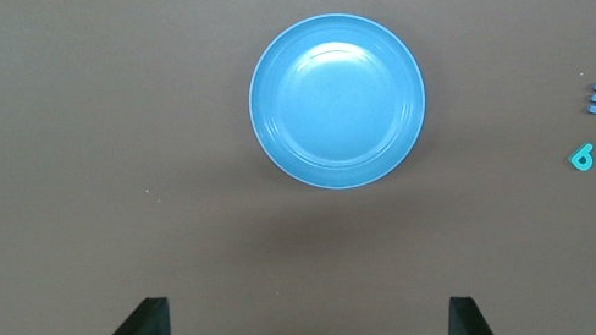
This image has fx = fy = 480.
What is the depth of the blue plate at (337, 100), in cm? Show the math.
Actual size ≈ 19.9 cm
Edge pixels: (248, 101), (425, 101)
Size in the image = 425 − 248 = 177 px
Distance = focal length × actual size ÷ size in the image = 480 × 19.9 ÷ 177 = 54.0 cm
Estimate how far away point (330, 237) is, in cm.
58.1
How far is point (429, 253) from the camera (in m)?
0.588
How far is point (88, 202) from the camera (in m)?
0.567
